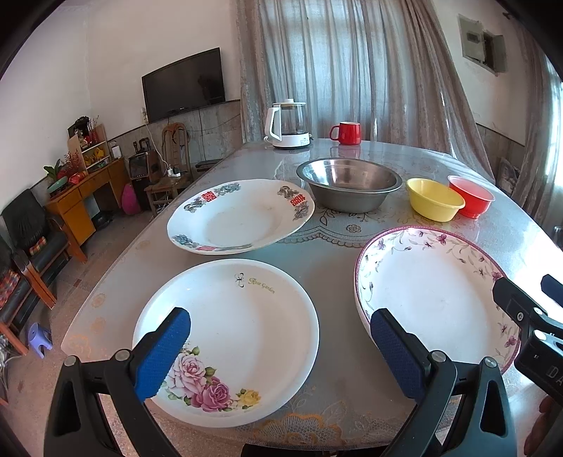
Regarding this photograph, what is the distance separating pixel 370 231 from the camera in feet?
0.90

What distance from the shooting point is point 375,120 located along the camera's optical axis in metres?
1.51

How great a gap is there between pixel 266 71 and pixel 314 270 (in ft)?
6.40

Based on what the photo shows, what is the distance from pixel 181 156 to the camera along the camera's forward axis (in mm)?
2014

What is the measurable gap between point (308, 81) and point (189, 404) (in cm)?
201.5

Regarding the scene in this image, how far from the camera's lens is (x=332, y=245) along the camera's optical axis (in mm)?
258

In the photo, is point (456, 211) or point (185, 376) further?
point (456, 211)

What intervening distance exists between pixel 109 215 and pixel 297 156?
2818 millimetres

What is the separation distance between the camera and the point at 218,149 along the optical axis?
2.01 m

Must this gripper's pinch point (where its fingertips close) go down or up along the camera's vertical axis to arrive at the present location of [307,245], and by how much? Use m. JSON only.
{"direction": "up", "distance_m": 0.034}

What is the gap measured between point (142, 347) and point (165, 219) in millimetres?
334

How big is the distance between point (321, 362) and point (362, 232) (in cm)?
18.5

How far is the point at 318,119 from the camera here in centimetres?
163.8

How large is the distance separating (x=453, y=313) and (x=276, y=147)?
69.9cm

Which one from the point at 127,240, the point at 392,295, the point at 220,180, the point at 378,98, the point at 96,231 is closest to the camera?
the point at 392,295

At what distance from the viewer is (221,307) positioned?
18.5 cm

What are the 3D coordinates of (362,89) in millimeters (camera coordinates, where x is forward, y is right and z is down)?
(1382, 707, -1326)

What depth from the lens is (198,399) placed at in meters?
0.12

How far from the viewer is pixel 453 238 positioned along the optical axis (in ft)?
0.69

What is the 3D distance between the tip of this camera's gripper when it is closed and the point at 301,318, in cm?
3.7

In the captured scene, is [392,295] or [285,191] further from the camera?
[285,191]

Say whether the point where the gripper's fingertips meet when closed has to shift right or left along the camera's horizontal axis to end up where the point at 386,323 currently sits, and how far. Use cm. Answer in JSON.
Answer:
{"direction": "right", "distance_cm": 4.9}

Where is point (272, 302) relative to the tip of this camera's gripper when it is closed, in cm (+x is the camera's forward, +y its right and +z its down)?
(5.2, -0.6, 1.5)

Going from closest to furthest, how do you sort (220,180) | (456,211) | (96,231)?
(456,211) < (220,180) < (96,231)

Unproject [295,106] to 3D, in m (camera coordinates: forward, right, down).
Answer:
(0.607, 0.052, -0.458)

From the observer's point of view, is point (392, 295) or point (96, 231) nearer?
point (392, 295)

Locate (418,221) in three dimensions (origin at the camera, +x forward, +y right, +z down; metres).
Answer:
(0.288, 0.219, -0.037)
